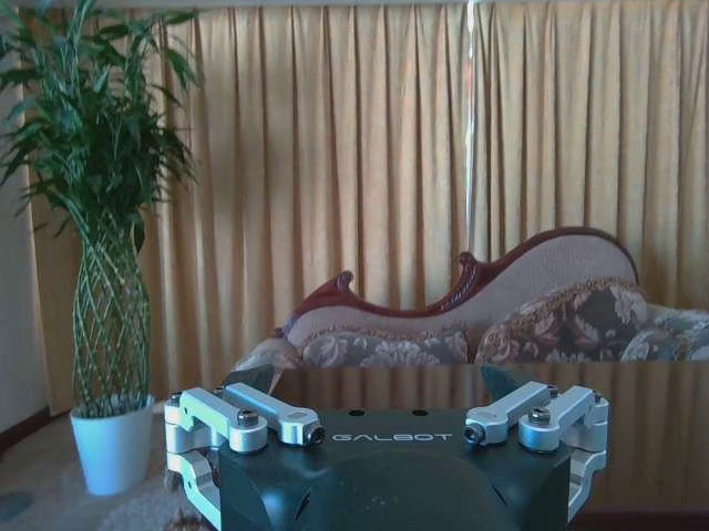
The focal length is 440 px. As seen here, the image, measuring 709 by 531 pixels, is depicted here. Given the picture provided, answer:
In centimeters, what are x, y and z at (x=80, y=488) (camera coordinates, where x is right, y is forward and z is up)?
(-120.3, 188.8, -94.8)

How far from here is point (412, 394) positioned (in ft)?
2.338

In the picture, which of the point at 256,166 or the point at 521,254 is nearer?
the point at 521,254

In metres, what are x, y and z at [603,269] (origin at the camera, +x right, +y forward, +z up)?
(1.106, 1.940, 0.010)

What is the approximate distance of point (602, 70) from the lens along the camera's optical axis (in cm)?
249.3

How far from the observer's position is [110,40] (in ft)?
6.195

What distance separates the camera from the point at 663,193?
2.553 m

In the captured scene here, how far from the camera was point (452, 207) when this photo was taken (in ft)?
8.230

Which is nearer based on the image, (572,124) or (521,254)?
(521,254)

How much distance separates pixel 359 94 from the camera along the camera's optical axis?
8.116ft

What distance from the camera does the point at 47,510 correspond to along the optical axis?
1.739 metres

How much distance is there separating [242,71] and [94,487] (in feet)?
7.193

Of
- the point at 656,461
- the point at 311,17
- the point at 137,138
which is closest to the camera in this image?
the point at 656,461

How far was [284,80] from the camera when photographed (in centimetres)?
246.0

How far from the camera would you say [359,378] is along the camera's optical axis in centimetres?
79.3

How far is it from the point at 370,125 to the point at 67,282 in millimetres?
1977

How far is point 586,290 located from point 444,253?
34.70 inches

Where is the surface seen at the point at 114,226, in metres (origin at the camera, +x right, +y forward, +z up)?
(-1.024, 1.840, 0.193)

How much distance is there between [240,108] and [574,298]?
1985 mm

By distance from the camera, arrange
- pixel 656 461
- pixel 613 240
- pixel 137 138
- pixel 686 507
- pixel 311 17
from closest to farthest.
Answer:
pixel 686 507, pixel 656 461, pixel 137 138, pixel 613 240, pixel 311 17

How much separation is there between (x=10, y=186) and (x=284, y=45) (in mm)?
1650

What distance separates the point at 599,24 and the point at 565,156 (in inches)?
30.00

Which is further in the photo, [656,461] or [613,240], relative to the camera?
[613,240]
